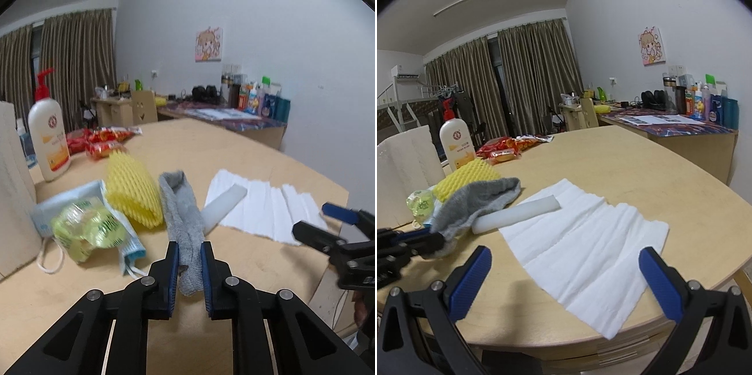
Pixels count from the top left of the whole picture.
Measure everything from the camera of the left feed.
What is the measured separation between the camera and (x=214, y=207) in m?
0.205

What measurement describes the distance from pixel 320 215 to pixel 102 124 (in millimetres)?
2586

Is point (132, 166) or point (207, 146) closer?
point (132, 166)

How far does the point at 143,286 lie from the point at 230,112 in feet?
3.101

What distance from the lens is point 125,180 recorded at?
159 mm

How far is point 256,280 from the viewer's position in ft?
0.436

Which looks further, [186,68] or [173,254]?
[186,68]

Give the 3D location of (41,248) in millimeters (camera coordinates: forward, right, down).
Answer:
(133, -156, 61)

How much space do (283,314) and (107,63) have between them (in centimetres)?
387.6

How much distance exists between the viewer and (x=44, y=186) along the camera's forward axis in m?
0.238

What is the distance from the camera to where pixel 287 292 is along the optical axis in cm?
6.0

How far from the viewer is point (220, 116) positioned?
28.12 inches

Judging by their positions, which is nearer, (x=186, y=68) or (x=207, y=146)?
(x=207, y=146)

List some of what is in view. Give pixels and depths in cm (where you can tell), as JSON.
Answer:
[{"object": "white foam tube", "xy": [223, 202], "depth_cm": 21.4}, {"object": "yellow foam net", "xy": [131, 191]}]

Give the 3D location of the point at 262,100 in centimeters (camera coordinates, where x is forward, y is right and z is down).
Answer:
(90.1, 44.0, -52.5)

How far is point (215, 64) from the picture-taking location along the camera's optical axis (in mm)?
1129

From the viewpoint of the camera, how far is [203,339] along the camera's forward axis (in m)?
0.091

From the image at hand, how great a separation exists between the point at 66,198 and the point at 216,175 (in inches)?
8.37
